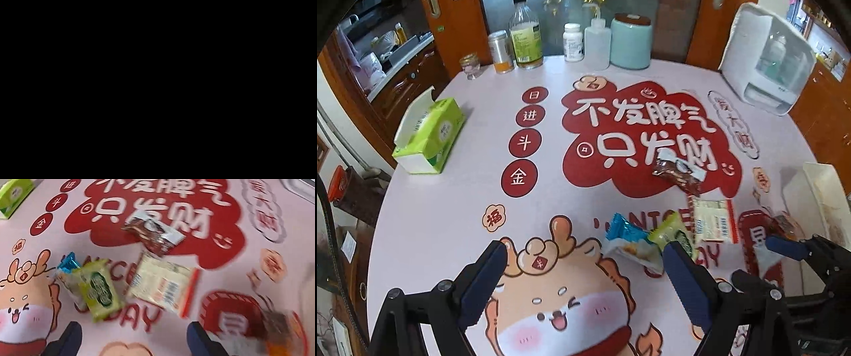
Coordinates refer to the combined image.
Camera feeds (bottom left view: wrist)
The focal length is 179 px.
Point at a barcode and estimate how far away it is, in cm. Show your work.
Position in the image: (171, 290)
Endpoints: (167, 303), (174, 282)
Span in pixels = √((174 - 167)² + (303 - 282)²) = 22 px
Physical span ≈ 2.7 cm
Depth = focal length · physical span / span in pixels = 179 · 2.7 / 22 = 22.0 cm
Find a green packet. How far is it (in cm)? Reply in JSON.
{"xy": [101, 291], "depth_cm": 20.6}
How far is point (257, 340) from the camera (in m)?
0.158
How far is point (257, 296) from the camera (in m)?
0.196
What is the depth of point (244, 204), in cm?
27.2
